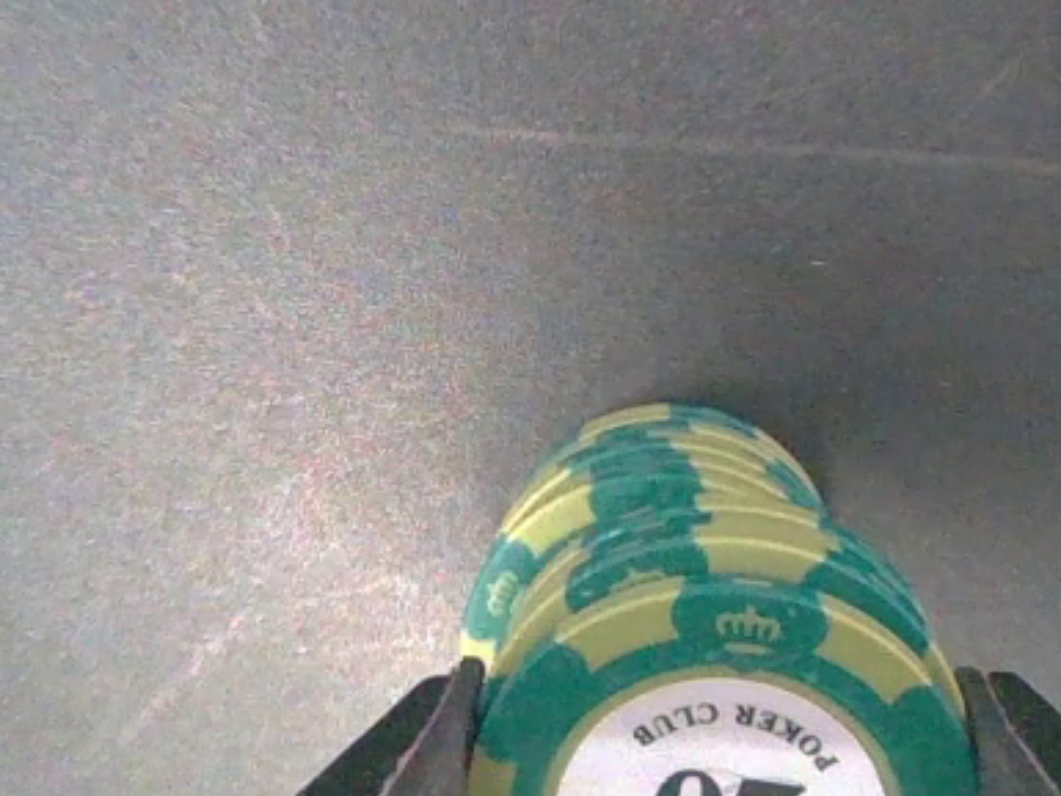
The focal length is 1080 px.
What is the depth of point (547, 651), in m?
0.08
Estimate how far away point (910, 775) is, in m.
0.08
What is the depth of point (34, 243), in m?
0.12
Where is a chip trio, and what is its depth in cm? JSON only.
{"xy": [720, 778], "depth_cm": 8.0}
